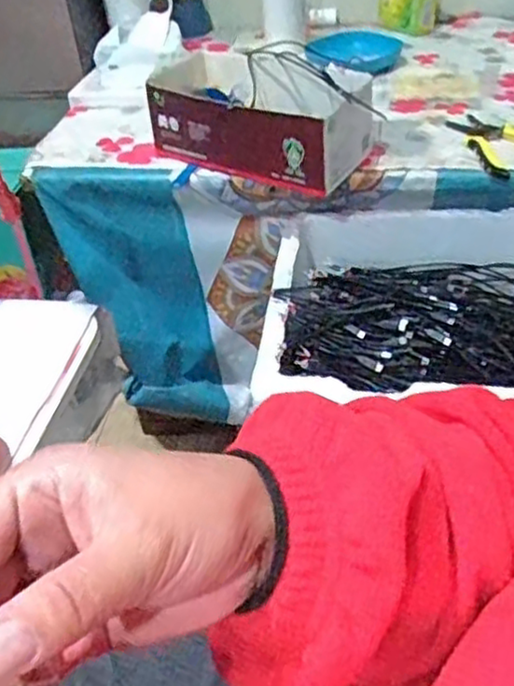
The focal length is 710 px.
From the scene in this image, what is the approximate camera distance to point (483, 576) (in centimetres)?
30.9

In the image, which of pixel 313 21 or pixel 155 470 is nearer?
pixel 155 470

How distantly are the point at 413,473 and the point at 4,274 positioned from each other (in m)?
0.946

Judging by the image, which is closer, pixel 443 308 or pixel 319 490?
pixel 319 490

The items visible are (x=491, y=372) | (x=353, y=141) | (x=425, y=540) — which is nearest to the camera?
(x=425, y=540)

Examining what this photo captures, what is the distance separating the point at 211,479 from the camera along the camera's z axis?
25.4cm

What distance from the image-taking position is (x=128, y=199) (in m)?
0.886

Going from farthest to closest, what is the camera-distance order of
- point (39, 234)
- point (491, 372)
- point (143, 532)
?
point (39, 234), point (491, 372), point (143, 532)

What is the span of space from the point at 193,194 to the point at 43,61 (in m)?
0.388

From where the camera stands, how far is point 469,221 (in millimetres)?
861

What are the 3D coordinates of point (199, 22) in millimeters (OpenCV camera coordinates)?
(-100, -551, 1209)

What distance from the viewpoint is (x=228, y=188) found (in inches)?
33.52

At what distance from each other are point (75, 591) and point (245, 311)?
0.813 m

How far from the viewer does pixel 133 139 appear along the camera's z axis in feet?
3.023

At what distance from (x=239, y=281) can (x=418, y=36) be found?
20.37 inches

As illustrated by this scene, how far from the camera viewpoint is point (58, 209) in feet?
2.973

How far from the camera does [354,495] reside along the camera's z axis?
0.854 feet

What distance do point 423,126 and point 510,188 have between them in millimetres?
144

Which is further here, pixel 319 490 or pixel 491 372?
pixel 491 372

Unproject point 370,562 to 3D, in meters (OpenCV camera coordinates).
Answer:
(0.041, 0.079, 0.256)

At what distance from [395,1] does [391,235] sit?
488 millimetres

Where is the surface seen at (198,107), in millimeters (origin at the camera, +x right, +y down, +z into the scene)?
(-67, -268, 803)

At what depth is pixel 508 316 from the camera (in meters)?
0.788
